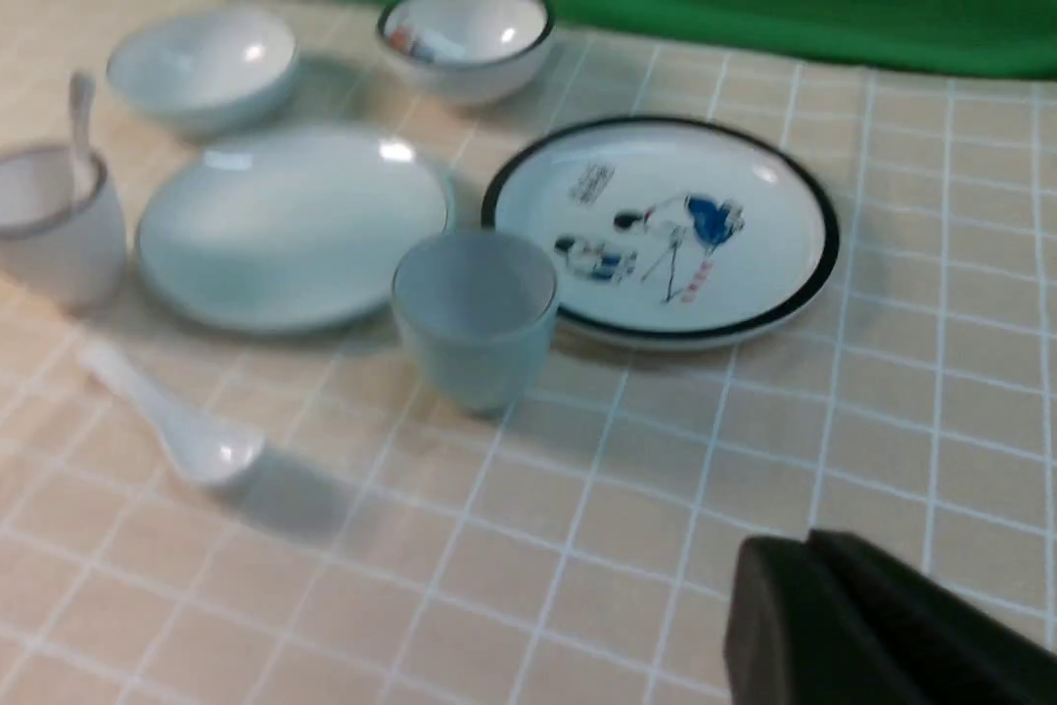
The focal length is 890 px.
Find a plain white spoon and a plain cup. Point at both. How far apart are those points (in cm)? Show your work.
Plain white spoon: at (214, 448), depth ≈ 42.1 cm
Plain cup: at (476, 275), depth ≈ 41.7 cm
Gap in the image plane ≈ 14.8 cm
Depth gap = 42.1 − 41.7 = 0.4 cm
Distance = √(gap in the image plane² + depth gap²) = √(14.8² + 0.4²) = 14.8 cm
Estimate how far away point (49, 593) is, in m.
0.380
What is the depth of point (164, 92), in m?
0.630
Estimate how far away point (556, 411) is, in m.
0.432
